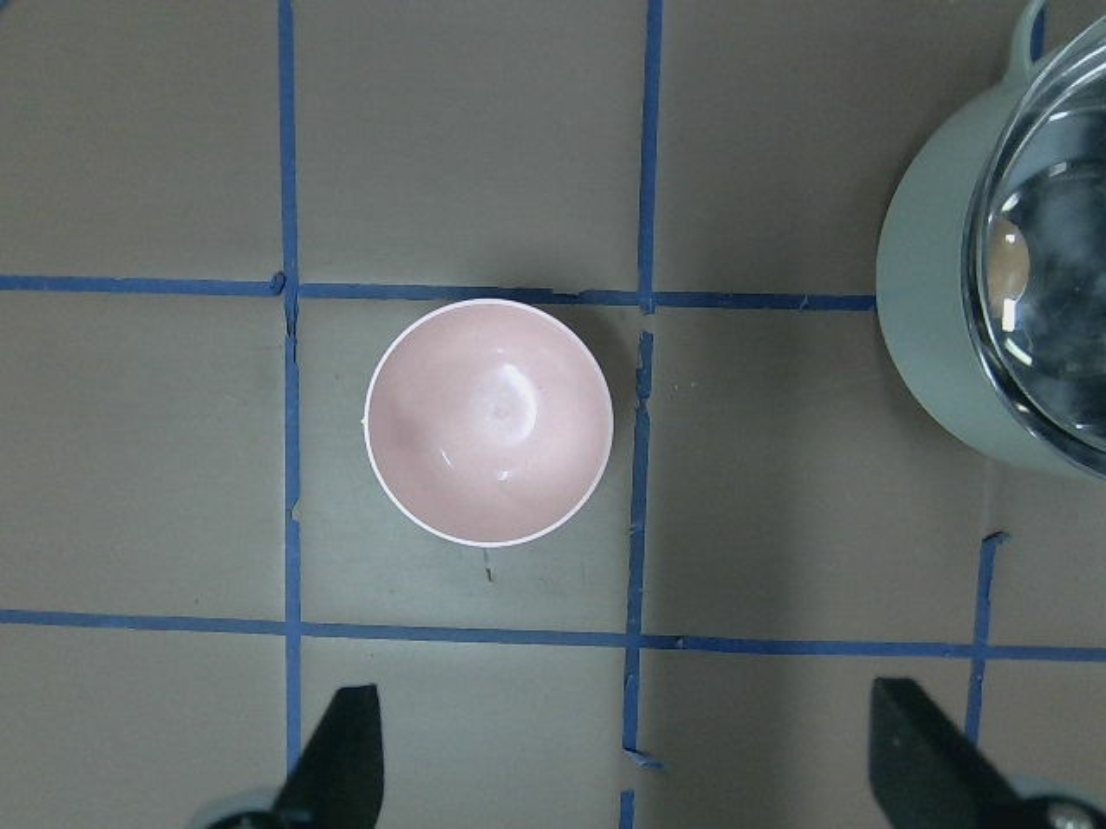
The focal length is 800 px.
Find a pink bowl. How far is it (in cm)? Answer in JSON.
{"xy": [489, 418], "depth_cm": 53.6}
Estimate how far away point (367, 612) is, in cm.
56.3
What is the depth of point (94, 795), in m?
0.585
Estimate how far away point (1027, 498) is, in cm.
54.1
